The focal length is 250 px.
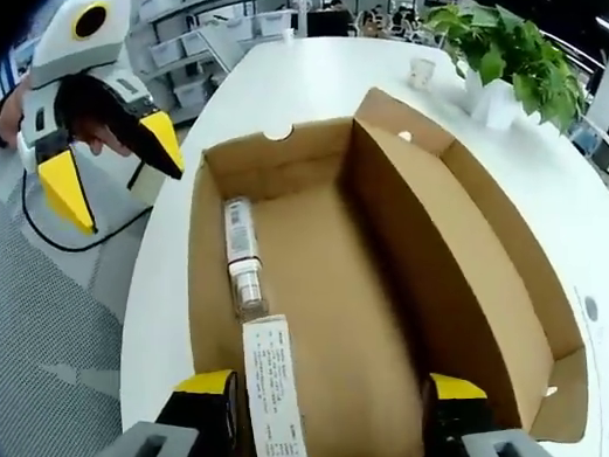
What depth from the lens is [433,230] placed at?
14.2cm

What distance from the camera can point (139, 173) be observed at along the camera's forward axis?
1.65 meters

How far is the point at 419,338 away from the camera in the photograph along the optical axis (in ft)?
0.56

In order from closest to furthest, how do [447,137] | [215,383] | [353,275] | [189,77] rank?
[215,383], [353,275], [447,137], [189,77]

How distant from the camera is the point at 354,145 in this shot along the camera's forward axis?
23.8 cm

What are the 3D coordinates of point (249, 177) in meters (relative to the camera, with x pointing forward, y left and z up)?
(0.251, 0.058, 0.054)

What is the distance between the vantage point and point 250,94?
52.1cm

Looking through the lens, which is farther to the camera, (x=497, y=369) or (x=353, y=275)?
(x=353, y=275)

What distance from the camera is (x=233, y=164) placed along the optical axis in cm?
23.3

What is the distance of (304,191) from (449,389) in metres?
0.25

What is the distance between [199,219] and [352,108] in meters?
0.38

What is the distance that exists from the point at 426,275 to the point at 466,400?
10.5 centimetres

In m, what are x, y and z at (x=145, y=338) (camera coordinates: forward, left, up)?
(0.193, 0.164, -0.102)

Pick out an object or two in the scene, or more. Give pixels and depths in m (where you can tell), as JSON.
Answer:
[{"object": "long flat white label strip", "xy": [276, 427]}, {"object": "worktop", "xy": [284, 76], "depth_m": 0.592}]

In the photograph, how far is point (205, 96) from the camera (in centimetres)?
202.9

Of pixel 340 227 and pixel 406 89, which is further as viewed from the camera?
pixel 406 89

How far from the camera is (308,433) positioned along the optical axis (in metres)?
0.14

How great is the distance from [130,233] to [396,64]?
889 millimetres
